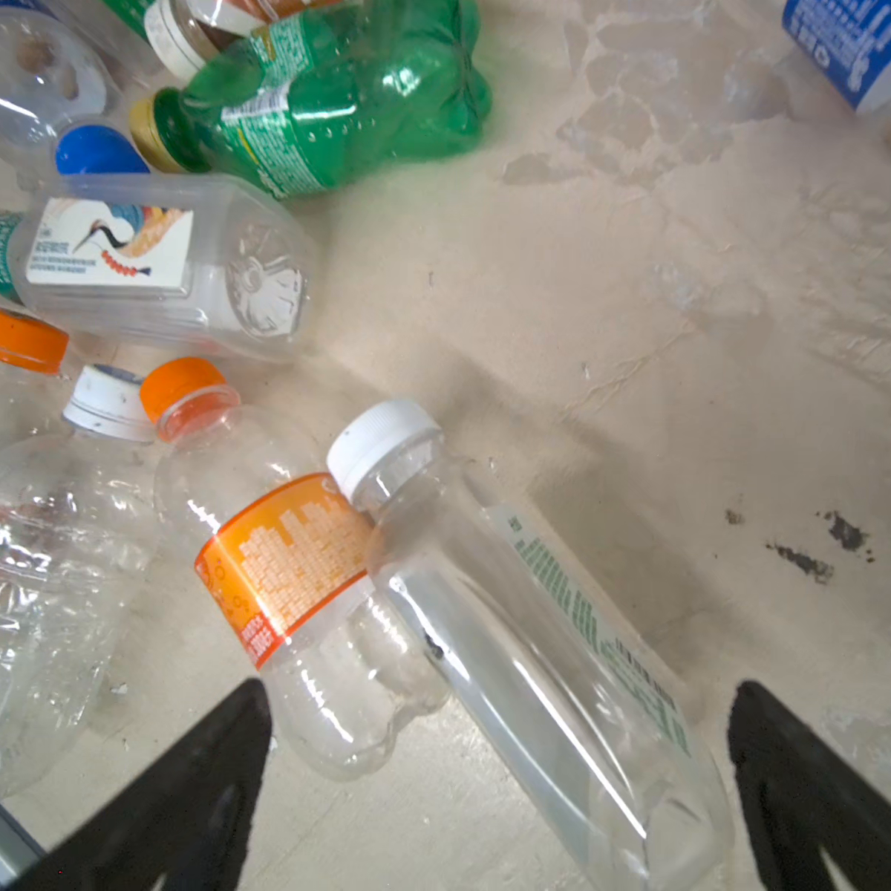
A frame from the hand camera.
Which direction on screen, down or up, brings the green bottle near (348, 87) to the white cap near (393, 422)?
Down.

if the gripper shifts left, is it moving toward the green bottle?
Yes.

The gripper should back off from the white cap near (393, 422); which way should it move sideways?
Right.

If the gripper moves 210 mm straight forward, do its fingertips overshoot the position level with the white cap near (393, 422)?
Yes.

